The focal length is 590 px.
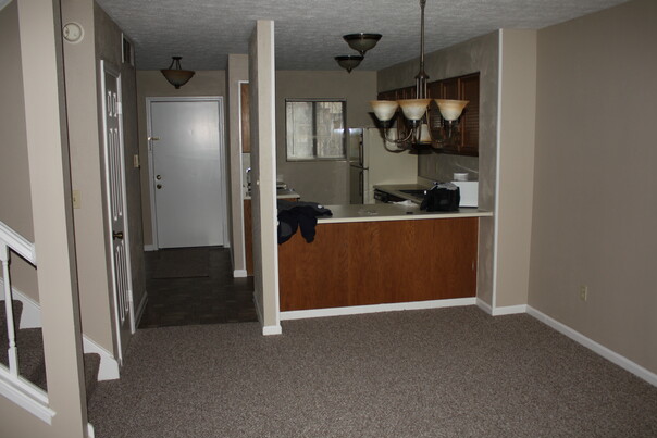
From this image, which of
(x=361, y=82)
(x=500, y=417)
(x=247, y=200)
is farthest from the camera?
(x=361, y=82)

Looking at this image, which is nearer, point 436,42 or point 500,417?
point 500,417

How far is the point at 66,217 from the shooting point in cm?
273

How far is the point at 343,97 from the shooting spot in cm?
798

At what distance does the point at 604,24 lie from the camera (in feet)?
13.0

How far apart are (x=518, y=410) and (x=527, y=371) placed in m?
0.58

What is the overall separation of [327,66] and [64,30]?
413 centimetres

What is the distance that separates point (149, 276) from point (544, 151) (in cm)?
437

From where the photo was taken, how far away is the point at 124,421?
3308mm

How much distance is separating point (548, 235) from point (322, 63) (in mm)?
3513

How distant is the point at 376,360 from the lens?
414 cm

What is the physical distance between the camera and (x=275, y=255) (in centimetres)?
467

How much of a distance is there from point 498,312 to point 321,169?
12.4 feet

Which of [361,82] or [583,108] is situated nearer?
[583,108]

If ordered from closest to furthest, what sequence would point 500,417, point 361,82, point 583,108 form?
point 500,417 → point 583,108 → point 361,82

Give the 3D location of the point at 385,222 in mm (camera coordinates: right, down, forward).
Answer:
(500, 28, 5119)

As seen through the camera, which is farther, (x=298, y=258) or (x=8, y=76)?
(x=298, y=258)

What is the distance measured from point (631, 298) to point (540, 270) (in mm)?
1091

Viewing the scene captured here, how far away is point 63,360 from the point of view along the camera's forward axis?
9.18ft

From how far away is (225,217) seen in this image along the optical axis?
816cm

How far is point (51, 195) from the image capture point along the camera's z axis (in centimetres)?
269

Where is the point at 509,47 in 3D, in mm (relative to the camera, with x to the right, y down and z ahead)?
(1471, -1396, 4736)

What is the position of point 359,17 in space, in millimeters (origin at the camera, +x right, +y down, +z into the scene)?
(222, -1440, 4186)
